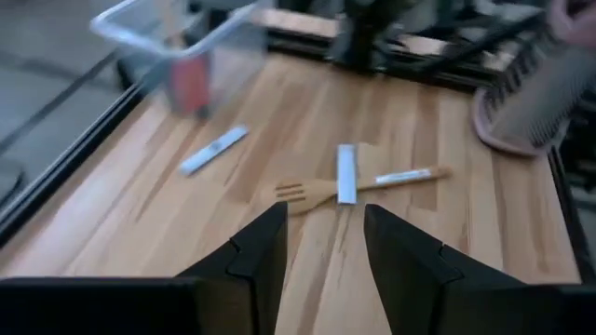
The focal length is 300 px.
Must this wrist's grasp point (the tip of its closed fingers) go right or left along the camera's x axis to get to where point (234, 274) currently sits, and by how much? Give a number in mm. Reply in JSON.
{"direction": "left", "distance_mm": 23}

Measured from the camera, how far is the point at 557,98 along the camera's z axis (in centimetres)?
42.0

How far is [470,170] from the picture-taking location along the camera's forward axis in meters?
0.488

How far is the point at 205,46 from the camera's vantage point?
0.421 metres

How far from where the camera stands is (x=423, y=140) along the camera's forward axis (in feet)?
1.728

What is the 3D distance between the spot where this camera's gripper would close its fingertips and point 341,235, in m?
0.315

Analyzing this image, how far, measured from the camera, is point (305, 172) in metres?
0.474

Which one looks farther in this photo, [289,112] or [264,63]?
[264,63]

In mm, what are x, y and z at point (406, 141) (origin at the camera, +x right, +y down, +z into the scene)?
(184, -49, 522)

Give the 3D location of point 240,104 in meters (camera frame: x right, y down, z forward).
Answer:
(-0.111, -0.123, 0.563)

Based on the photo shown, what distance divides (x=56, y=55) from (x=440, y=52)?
2.438 m

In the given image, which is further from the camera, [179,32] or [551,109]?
[179,32]

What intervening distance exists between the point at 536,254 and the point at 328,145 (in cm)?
33.3

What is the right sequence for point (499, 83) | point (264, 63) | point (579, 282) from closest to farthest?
point (579, 282), point (499, 83), point (264, 63)

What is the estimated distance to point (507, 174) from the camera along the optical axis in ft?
1.597

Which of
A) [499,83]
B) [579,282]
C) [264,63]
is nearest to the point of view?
[579,282]

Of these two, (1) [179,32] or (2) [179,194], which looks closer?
(2) [179,194]

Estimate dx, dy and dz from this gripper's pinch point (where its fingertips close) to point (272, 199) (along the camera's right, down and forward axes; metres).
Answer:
(-0.050, 0.023, 0.326)

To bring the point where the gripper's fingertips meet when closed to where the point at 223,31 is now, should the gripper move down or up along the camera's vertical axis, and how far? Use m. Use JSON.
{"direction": "up", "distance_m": 0.226}

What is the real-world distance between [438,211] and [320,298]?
0.215m

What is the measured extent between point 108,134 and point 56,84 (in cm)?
184.3

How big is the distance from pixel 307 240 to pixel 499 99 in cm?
39.0

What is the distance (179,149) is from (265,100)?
18.4 cm

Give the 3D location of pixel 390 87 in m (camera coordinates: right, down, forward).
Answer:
(0.184, -0.167, 0.610)

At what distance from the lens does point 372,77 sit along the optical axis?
24.70 inches

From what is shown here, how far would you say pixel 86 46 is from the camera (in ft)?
6.896

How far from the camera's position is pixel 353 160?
1.598ft
